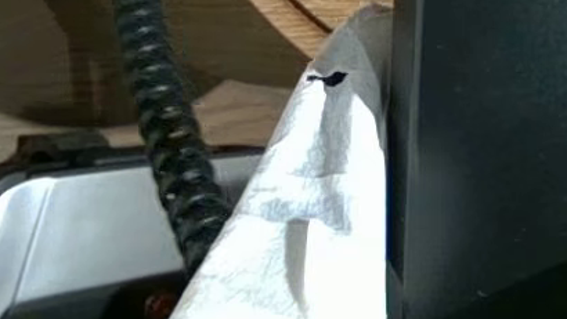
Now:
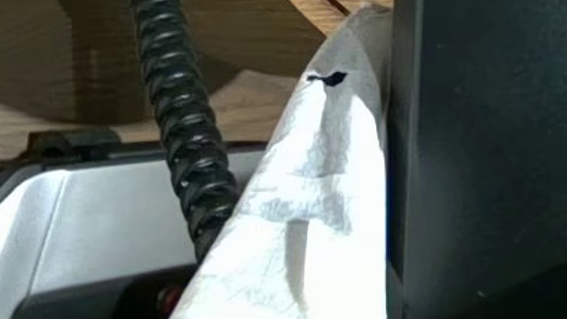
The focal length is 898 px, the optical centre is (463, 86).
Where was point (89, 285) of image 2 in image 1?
[75, 292]
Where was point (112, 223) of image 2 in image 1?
[99, 229]
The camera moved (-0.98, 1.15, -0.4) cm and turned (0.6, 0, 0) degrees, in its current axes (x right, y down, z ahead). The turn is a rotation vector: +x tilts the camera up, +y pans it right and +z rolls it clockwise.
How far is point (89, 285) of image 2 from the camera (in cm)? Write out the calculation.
Same point in image 1: (75, 292)
Lens distortion: too large to triangulate
Estimated depth: about 66.4 cm
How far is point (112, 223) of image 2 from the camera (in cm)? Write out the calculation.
Same point in image 1: (99, 229)
Lens distortion: small
Corrected for the turn = (99, 229) rotated by (-0.6, 0, 0) degrees = (98, 239)
Disparity in y = 239 - 223 = 16 px
Pixels from centre = 239 - 86 = 153 px
Depth = (focal length * move down - pixels from centre * move ahead) / disparity = (898 * 1.15 - 153 * (-0.4)) / 16 = (1032.7 - (-61.2)) / 16 = 1093.9 / 16 = 68.4 cm
